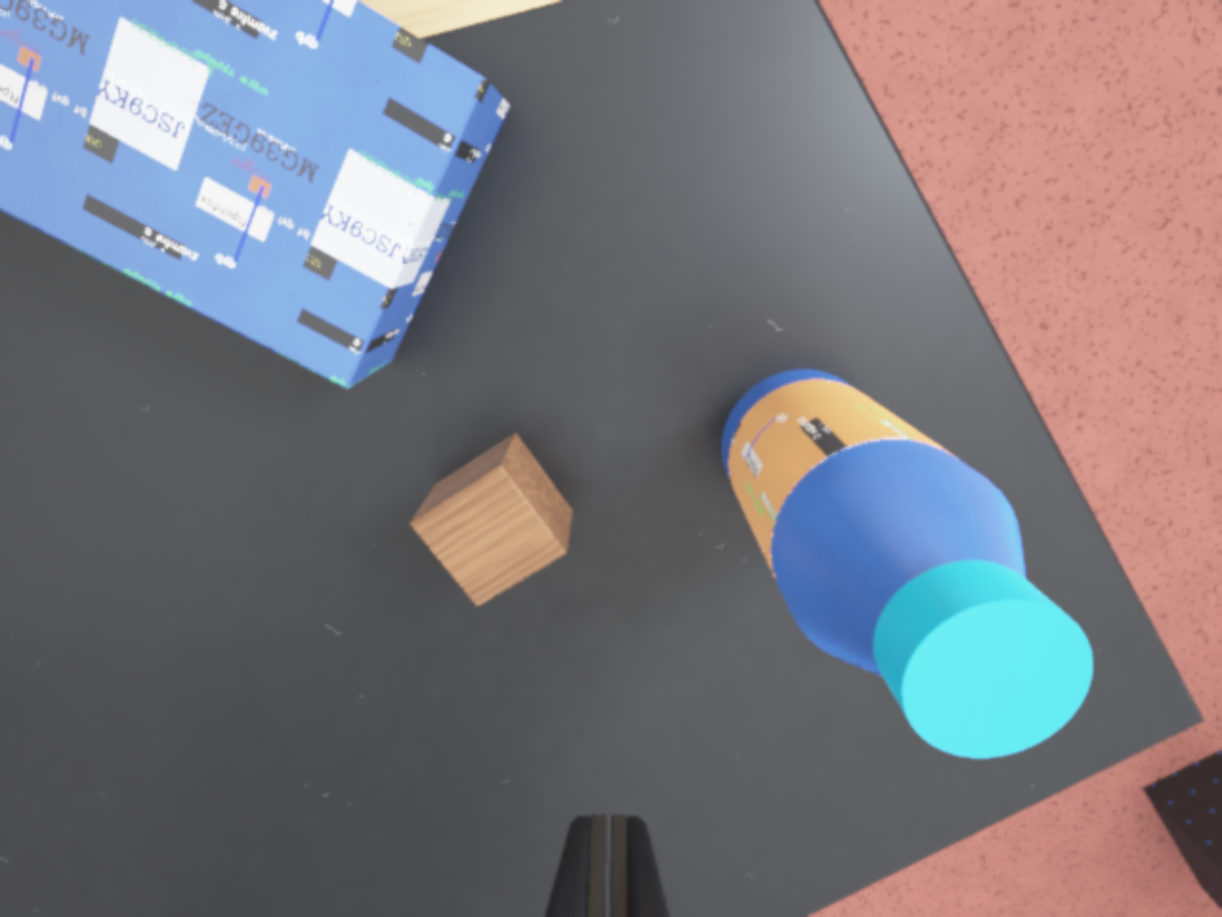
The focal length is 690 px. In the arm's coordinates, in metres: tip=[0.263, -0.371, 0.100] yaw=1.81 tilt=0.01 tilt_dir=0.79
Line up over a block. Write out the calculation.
Block: at (495, 520)
Spot straight below the gripper: (610, 476)
Offset right in the image ≈ -0.033 m
Offset up in the image ≈ -0.002 m
Image right, in the arm's axes = (cos(yaw), sin(yaw)) = (cos(1.81), sin(1.81)) = (-0.237, 0.972)
Image up, in the arm's axes = (-sin(yaw), cos(yaw)) = (-0.972, -0.237)
Move = offset right · image right + offset up · image up = -0.033 · (-0.237, 0.972) + (-0.002) · (-0.972, -0.237) = (0.010, -0.032) m
Goal = tip + move = (0.263, -0.371) + (0.010, -0.032) = (0.273, -0.403) m
Distance to move = √(0.010² + (-0.032)²) = 0.034 m
Lined up already (within 0.02 m)? 0.034 ≥ 0.02, so no
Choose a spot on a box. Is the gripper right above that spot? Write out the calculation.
Box: at (247, 159)
Spot straight below the gripper: (610, 476)
Offset right in the image ≈ -0.087 m
Offset up in the image ≈ 0.094 m
Image right, in the arm's axes = (cos(yaw), sin(yaw)) = (cos(1.81), sin(1.81)) = (-0.237, 0.972)
Image up, in the arm's axes = (-sin(yaw), cos(yaw)) = (-0.972, -0.237)
Move = offset right · image right + offset up · image up = -0.087 · (-0.237, 0.972) + 0.094 · (-0.972, -0.237) = (-0.071, -0.107) m
Goal = tip + move = (0.263, -0.371) + (-0.071, -0.107) = (0.192, -0.478) m
Distance to move = √((-0.071)² + (-0.107)²) = 0.128 m
Lined up (within 0.02 m)? 0.128 ≥ 0.02, so no
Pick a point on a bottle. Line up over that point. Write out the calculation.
Bottle: at (904, 564)
Spot straight below the gripper: (610, 476)
Offset right in the image ≈ 0.052 m
Offset up in the image ≈ 0.024 m (measured in the arm's xy plane; from this camera angle, the point appears below the landing spot)
Image right, in the arm's axes = (cos(yaw), sin(yaw)) = (cos(1.81), sin(1.81)) = (-0.237, 0.972)
Image up, in the arm's axes = (-sin(yaw), cos(yaw)) = (-0.972, -0.237)
Move = offset right · image right + offset up · image up = 0.052 · (-0.237, 0.972) + 0.024 · (-0.972, -0.237) = (-0.036, 0.045) m
Goal = tip + move = (0.263, -0.371) + (-0.036, 0.045) = (0.227, -0.326) m
Distance to move = √((-0.036)² + 0.045²) = 0.058 m
Lined up already (within 0.02 m)? 0.058 ≥ 0.02, so no
